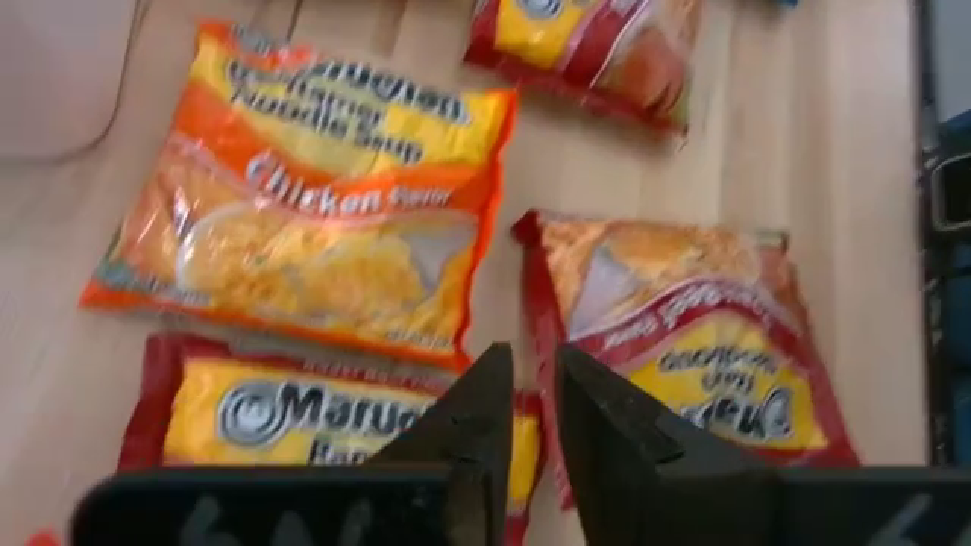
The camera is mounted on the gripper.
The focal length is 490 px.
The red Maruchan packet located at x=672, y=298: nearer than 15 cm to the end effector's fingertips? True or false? true
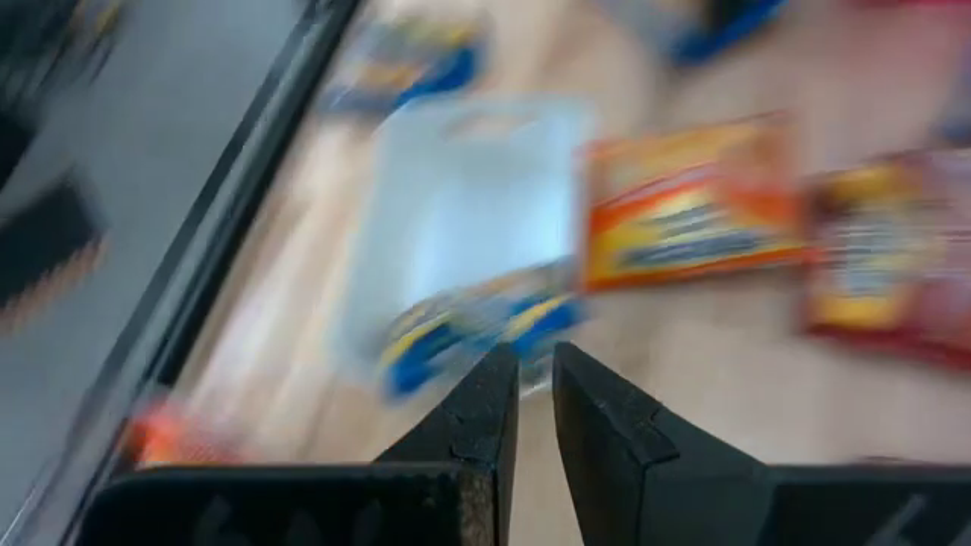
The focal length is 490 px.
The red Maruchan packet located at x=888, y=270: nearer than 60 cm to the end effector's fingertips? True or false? true
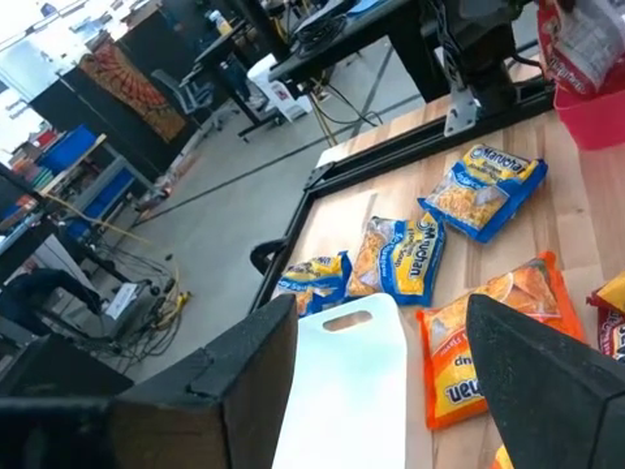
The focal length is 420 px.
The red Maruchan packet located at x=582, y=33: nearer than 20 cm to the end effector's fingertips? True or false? false
